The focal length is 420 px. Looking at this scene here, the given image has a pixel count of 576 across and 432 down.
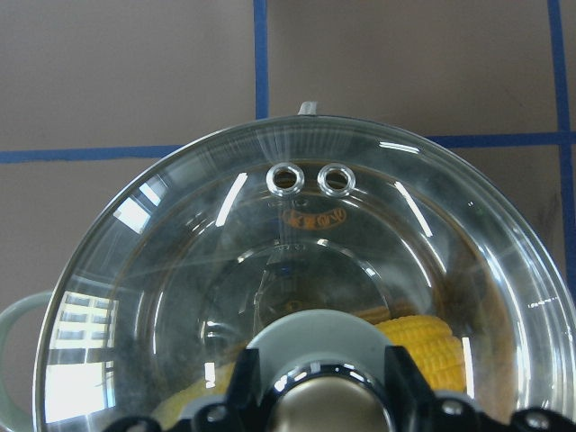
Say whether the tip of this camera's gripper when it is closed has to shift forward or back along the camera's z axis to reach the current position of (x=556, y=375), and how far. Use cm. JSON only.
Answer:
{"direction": "forward", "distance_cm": 2.3}

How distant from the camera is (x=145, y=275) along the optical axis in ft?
0.760

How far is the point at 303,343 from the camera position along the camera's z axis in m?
0.147

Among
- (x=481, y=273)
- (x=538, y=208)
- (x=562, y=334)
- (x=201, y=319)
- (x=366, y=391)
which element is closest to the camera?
(x=366, y=391)

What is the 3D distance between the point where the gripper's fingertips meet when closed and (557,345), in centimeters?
10.8

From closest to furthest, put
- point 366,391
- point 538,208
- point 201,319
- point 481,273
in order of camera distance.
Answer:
point 366,391 < point 481,273 < point 201,319 < point 538,208

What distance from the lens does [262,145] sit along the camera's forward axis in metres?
0.210

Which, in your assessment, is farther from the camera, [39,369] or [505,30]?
[505,30]

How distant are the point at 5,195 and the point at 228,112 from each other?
18.6 cm

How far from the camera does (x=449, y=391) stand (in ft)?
0.385

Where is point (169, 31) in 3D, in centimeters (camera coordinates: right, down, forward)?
(-9.9, -14.5, 33.2)

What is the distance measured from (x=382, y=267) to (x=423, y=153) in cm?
9.4

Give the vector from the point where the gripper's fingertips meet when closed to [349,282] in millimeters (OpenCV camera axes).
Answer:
(27, -14, 120)

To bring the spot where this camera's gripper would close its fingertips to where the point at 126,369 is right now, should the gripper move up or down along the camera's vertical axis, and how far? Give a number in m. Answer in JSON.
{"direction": "down", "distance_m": 0.024}

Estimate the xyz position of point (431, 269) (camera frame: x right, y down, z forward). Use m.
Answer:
(0.084, 0.034, 0.252)

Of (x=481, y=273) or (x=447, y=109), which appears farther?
(x=447, y=109)

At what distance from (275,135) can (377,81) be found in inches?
6.21

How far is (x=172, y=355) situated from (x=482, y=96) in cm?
29.5

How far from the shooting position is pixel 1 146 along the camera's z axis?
1.071 feet

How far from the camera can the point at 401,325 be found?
24.4 centimetres

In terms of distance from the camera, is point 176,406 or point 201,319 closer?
point 176,406

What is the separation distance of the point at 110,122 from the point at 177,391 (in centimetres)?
20.9

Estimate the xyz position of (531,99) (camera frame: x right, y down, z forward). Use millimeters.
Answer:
(188, -90, 328)

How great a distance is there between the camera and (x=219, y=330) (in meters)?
0.270

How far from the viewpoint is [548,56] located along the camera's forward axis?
330mm

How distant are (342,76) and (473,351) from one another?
0.219 m

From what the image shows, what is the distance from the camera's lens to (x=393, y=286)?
273 millimetres
